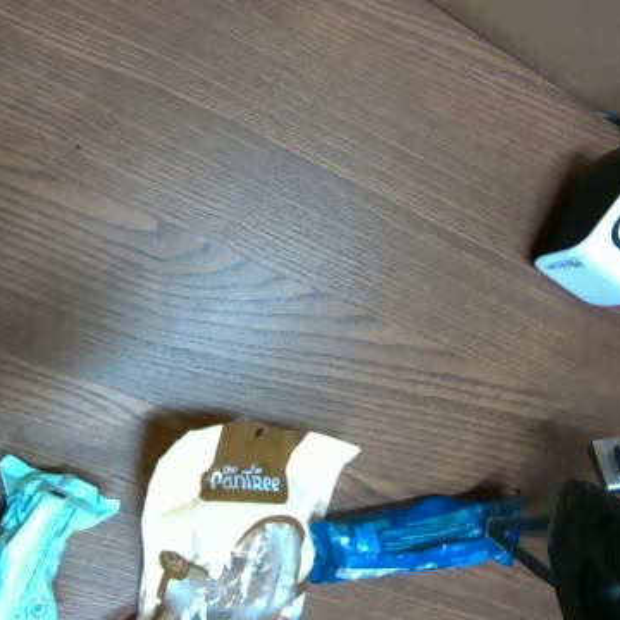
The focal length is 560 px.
Q: To push the blue packet at x=422, y=536 away from the green packet at x=59, y=507, should I put my hand on the right or left side of the blue packet at x=422, y=536, as seen from the camera?
A: left
Q: Suppose I rotate this shot 90° clockwise to make it portrait. Will the blue packet at x=422, y=536 sit lower or higher in the frame than the green packet at x=59, y=507?
A: lower
